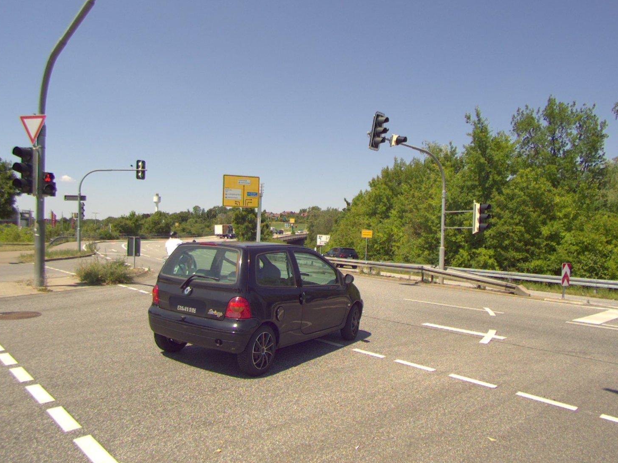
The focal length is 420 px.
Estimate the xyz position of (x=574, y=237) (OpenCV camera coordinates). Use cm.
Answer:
(1326, 30, 2213)

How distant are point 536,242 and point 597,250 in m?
2.83

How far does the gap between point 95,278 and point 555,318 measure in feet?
38.4

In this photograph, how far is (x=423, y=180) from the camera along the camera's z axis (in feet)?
111

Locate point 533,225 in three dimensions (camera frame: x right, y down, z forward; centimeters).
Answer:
(1223, -28, 2393)

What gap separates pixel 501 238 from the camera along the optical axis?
24.4m

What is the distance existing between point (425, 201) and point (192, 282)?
92.7 feet

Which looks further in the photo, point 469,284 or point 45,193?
point 469,284

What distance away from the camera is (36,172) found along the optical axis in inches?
408

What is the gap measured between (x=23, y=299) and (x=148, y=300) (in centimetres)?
575

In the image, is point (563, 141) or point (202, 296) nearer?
point (202, 296)

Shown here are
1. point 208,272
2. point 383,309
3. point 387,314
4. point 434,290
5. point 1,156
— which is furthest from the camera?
point 1,156

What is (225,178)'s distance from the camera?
154ft

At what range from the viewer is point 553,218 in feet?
83.0

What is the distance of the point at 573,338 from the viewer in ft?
24.5

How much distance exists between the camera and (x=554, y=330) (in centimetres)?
801

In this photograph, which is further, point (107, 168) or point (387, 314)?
point (107, 168)

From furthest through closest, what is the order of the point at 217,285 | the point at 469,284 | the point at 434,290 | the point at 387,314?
the point at 469,284 > the point at 434,290 > the point at 387,314 > the point at 217,285

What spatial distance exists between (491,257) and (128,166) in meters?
25.0

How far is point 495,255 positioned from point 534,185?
4.24 metres

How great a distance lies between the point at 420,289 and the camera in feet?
49.3

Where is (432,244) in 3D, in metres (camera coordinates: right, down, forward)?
(8.60, 0.91, 30.03)

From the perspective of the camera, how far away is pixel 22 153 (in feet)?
33.0
